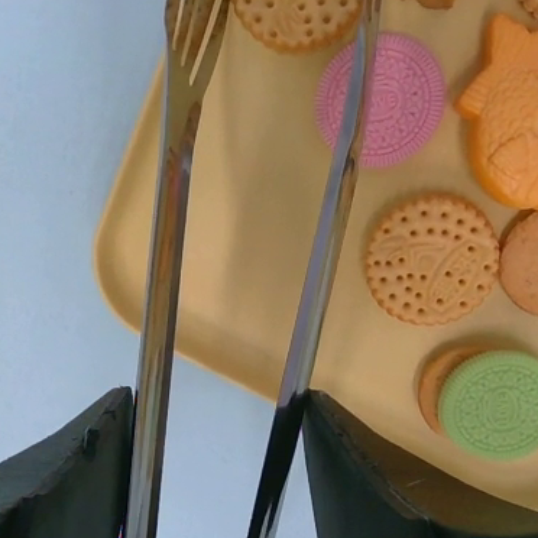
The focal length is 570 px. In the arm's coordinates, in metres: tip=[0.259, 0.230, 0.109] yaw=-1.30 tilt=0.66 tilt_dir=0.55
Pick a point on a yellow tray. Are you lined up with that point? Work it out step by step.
Yellow tray: pixel (262, 161)
Spot straight below the gripper: (265, 319)
Error right in the image ≈ -0.002 m
Error up in the image ≈ 0.063 m
Image right, in the arm's axes = (cos(yaw), sin(yaw)) = (cos(-1.30), sin(-1.30)) = (0.267, -0.964)
Image up, in the arm's axes = (-sin(yaw), cos(yaw)) = (0.964, 0.267)
Move = error right × image right + error up × image up = -0.002 × (0.267, -0.964) + 0.063 × (0.964, 0.267) = (0.060, 0.019) m
Target = tip + move = (0.259, 0.230) + (0.060, 0.019) = (0.319, 0.249) m
Distance to move = √(0.060² + 0.019²) = 0.063 m
Lined up (within 0.02 m)? 0.063 ≥ 0.02, so no
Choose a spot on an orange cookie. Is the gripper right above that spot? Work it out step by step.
Orange cookie: pixel (433, 252)
Spot straight below the gripper: (265, 319)
Error right in the image ≈ 0.061 m
Error up in the image ≈ 0.031 m
Image right, in the arm's axes = (cos(yaw), sin(yaw)) = (cos(-1.30), sin(-1.30)) = (0.267, -0.964)
Image up, in the arm's axes = (-sin(yaw), cos(yaw)) = (0.964, 0.267)
Move = error right × image right + error up × image up = 0.061 × (0.267, -0.964) + 0.031 × (0.964, 0.267) = (0.046, -0.051) m
Target = tip + move = (0.259, 0.230) + (0.046, -0.051) = (0.305, 0.179) m
Distance to move = √(0.046² + (-0.051)²) = 0.069 m
Lined up (within 0.02 m)? 0.069 ≥ 0.02, so no
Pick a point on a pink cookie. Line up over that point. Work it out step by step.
Pink cookie: pixel (407, 107)
Spot straight below the gripper: (265, 319)
Error right in the image ≈ 0.049 m
Error up in the image ≈ 0.080 m
Image right, in the arm's axes = (cos(yaw), sin(yaw)) = (cos(-1.30), sin(-1.30)) = (0.267, -0.964)
Image up, in the arm's axes = (-sin(yaw), cos(yaw)) = (0.964, 0.267)
Move = error right × image right + error up × image up = 0.049 × (0.267, -0.964) + 0.080 × (0.964, 0.267) = (0.090, -0.026) m
Target = tip + move = (0.259, 0.230) + (0.090, -0.026) = (0.349, 0.204) m
Distance to move = √(0.090² + (-0.026)²) = 0.094 m
Lined up to begin with (within 0.02 m)? 0.094 ≥ 0.02, so no
